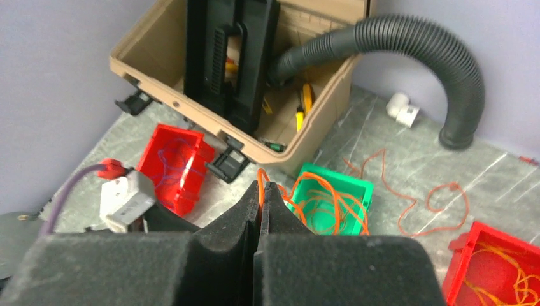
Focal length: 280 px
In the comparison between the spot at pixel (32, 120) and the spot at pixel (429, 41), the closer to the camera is the spot at pixel (429, 41).
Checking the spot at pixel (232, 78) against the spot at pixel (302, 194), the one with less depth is the spot at pixel (302, 194).
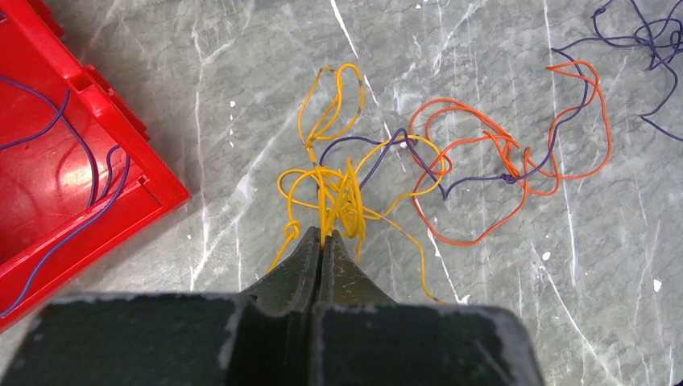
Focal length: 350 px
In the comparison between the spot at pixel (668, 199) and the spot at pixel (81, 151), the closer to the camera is the spot at pixel (81, 151).
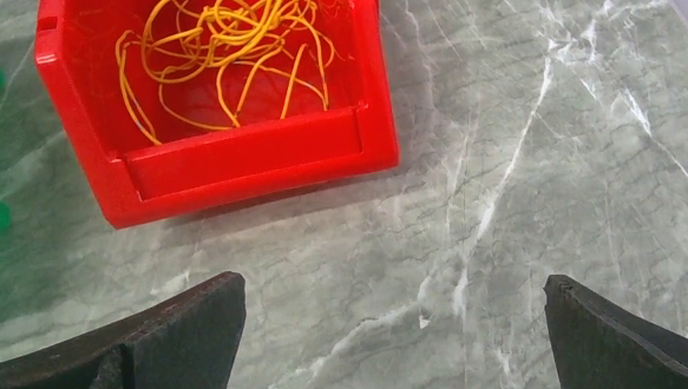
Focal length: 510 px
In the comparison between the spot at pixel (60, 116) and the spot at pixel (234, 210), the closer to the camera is the spot at pixel (60, 116).
